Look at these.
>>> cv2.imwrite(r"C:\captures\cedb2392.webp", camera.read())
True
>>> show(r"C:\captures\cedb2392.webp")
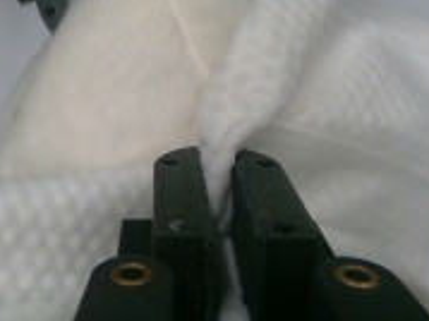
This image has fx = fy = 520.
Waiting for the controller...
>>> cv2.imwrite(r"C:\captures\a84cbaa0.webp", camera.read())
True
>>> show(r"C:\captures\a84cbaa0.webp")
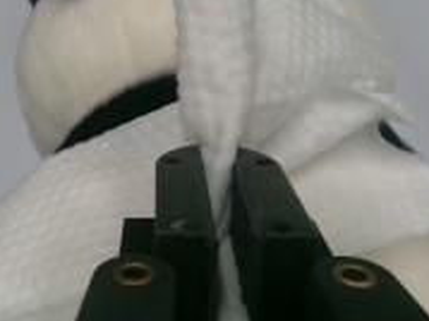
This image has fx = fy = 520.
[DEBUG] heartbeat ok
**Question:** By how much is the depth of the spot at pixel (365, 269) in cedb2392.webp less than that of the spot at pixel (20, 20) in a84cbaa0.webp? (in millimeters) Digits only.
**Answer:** 194

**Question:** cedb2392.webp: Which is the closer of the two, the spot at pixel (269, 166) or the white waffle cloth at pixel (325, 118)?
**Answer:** spot at pixel (269, 166)

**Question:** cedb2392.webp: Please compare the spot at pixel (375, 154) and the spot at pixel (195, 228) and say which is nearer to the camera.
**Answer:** spot at pixel (195, 228)

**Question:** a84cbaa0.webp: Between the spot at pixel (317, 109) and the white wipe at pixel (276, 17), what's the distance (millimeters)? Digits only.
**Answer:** 29

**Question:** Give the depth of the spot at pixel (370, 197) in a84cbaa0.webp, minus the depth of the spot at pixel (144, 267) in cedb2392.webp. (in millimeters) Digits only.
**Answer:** 63

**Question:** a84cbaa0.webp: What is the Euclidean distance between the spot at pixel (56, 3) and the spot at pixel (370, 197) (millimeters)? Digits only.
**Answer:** 120

